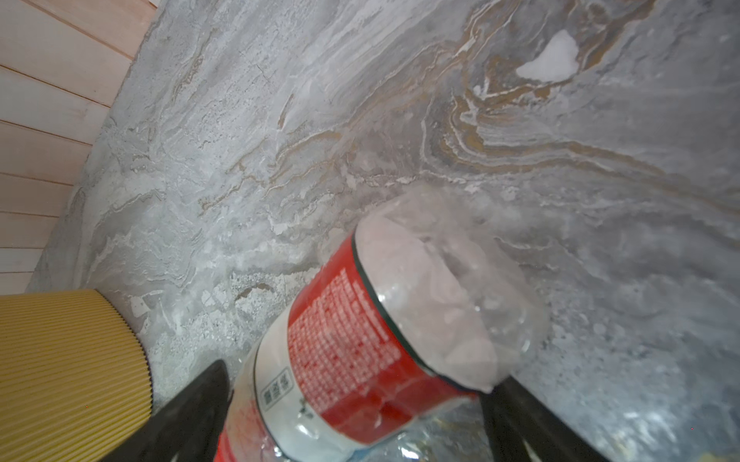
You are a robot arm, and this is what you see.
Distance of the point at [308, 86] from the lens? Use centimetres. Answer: Maybe 16.9 centimetres.
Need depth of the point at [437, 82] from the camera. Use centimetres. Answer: Depth: 13.1 centimetres.
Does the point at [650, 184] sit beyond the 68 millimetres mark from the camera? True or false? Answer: true
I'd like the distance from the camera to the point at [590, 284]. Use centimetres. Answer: The camera is 10.1 centimetres from the point at [590, 284].
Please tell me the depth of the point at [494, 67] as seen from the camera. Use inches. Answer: Estimated at 4.7 inches.
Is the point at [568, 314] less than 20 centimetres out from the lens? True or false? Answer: true
